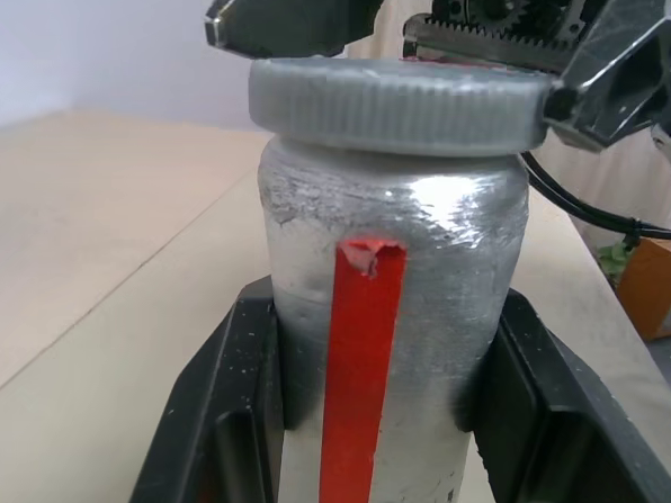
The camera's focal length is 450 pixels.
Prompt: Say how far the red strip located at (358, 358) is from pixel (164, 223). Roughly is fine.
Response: Roughly 359 mm.

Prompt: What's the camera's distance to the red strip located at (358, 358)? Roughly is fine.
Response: Roughly 64 mm.

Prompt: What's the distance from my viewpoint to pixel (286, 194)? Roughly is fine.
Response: Roughly 62 mm.

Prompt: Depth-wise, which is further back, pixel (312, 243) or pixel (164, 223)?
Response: Pixel (164, 223).

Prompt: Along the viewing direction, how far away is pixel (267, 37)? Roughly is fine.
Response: Roughly 80 mm.

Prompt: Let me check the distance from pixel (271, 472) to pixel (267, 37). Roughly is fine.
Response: Roughly 73 mm.

